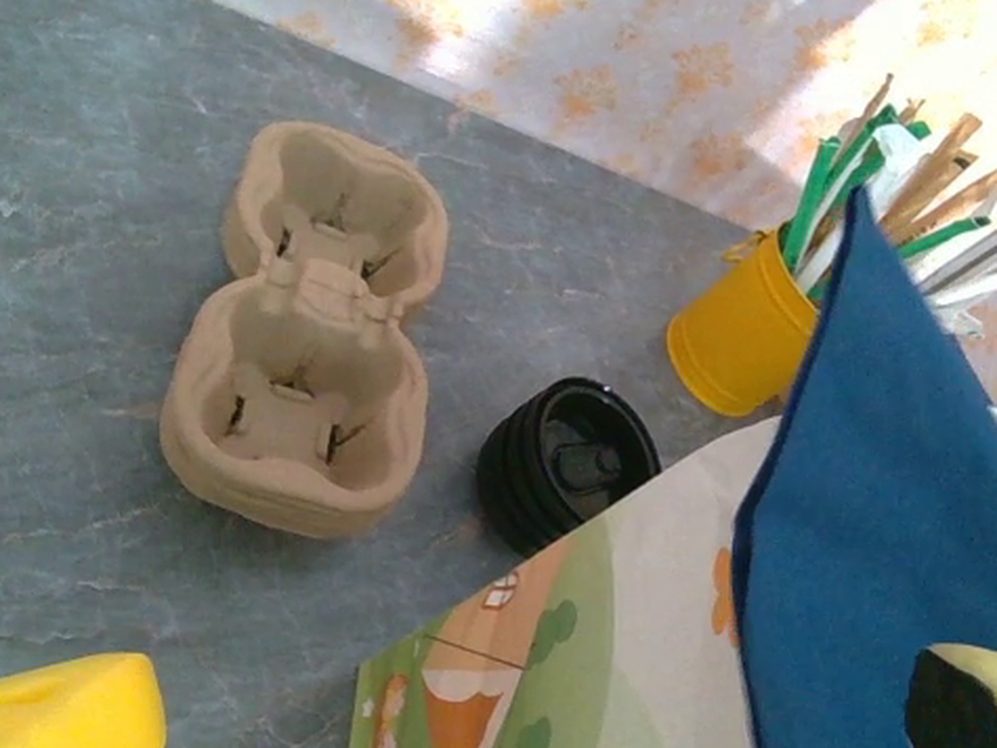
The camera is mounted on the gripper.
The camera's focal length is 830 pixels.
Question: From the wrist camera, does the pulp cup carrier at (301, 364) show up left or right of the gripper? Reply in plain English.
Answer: Left, I think.

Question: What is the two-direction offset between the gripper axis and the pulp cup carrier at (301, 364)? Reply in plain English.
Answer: Move the gripper 107 millimetres left and 87 millimetres down.

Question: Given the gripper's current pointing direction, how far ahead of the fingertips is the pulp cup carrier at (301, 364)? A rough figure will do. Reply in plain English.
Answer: 281 millimetres.

